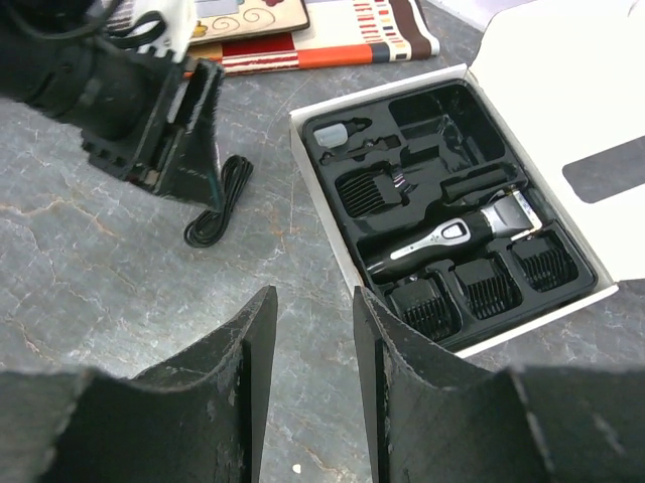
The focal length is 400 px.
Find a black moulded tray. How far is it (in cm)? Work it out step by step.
Location: (428, 158)
Edge pixels: (389, 97), (505, 330)
Size in pixels = sqrt((505 - 389)**2 + (330 - 97)**2) = 260 px
Real size ~ 25.5 cm
Depth = focal length * real size / size in pixels = 400 * 25.5 / 260 = 39.2 cm
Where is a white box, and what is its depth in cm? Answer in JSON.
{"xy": [545, 62], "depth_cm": 42.4}
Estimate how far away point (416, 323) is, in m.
0.328
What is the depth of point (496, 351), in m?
0.368
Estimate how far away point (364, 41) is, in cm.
50.6
